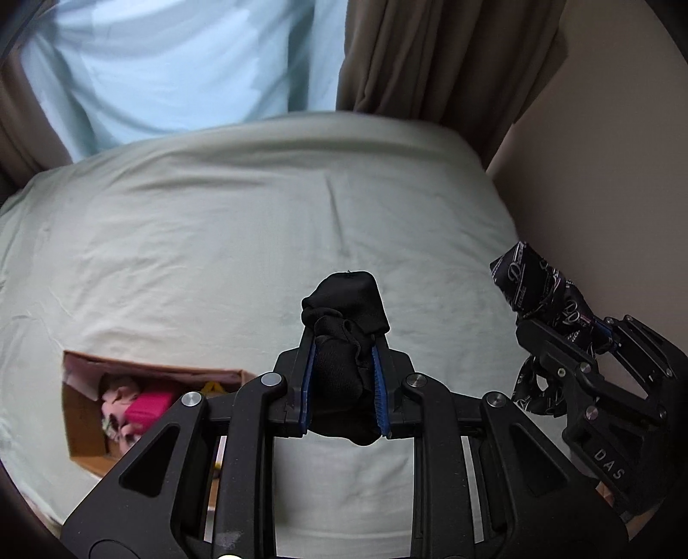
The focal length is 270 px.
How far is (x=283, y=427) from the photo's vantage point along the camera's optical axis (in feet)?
0.22

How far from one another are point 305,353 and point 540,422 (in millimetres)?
488

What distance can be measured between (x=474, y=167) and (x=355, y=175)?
31.9cm

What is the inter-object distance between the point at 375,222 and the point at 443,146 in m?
0.30

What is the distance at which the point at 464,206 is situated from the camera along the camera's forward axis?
522 mm

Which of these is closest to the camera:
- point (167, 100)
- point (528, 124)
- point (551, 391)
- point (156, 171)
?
point (551, 391)

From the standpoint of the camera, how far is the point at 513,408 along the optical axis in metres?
0.06

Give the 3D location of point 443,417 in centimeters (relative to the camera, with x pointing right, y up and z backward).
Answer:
(2.8, -4.2, -6.2)

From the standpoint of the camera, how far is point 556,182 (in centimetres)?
50.6

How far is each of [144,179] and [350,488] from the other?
0.71 m

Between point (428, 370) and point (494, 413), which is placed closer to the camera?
point (494, 413)

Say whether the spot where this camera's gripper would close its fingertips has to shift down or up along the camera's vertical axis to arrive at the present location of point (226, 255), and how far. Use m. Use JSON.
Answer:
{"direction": "up", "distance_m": 0.051}

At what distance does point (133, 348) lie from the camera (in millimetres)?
316

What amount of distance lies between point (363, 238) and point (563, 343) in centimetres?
37.5

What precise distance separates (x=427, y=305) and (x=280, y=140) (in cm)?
44.0

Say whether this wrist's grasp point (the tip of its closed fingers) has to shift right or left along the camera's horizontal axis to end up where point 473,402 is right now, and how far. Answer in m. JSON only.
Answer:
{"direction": "right", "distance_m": 0.042}

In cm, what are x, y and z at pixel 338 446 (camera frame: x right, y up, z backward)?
(-0.8, -24.4, -29.9)

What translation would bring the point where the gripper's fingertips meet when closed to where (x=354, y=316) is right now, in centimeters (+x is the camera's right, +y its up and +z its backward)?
(0.4, 1.4, 2.1)

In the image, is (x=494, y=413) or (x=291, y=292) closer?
(x=494, y=413)

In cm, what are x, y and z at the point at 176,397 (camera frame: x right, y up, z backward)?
(-21.6, -17.1, -26.1)

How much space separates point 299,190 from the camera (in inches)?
19.47

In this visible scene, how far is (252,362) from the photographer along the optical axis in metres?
0.34

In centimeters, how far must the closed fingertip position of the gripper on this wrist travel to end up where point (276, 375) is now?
5.4

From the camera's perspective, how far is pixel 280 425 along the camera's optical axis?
6.7cm

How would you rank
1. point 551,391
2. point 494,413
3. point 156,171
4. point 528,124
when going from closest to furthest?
point 494,413 < point 551,391 < point 156,171 < point 528,124

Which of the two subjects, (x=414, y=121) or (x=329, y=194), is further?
(x=414, y=121)

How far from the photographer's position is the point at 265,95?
28.39 inches
